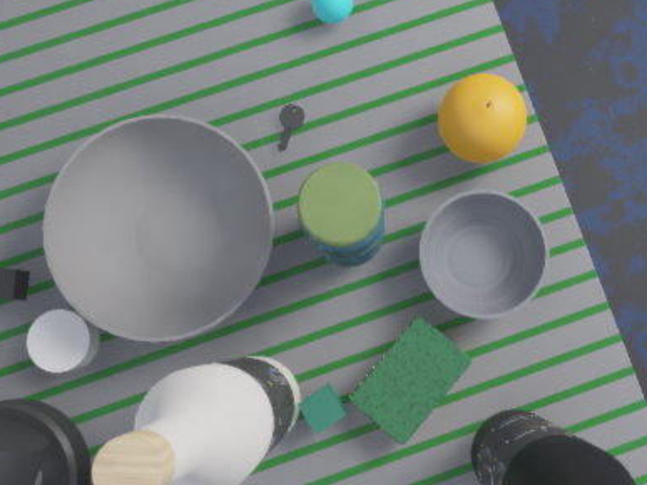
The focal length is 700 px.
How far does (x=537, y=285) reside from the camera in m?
0.55

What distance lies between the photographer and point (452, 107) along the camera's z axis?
0.56 metres

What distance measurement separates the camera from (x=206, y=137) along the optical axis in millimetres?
595

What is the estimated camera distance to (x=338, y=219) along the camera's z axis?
47.1 cm

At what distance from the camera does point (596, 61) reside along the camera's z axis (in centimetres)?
132.0

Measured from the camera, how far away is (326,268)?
2.001ft

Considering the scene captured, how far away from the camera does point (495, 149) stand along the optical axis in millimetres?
559

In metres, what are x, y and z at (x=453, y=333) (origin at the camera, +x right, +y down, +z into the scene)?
(0.112, 0.078, 0.594)

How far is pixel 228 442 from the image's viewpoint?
38.3 centimetres

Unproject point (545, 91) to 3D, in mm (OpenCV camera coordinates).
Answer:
(427, -290, 1321)

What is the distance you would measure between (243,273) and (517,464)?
27.9 cm

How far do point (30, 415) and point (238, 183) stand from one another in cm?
24.7
